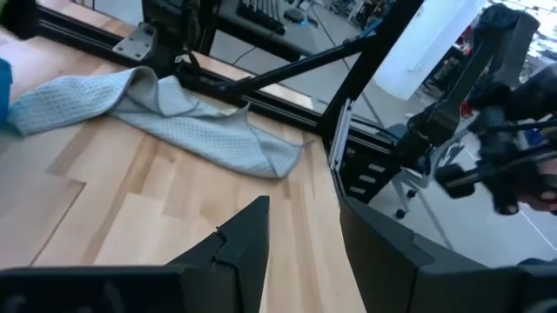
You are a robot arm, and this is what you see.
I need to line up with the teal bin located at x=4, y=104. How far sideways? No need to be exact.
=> left 32 cm
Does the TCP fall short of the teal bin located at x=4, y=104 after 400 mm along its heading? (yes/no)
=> no
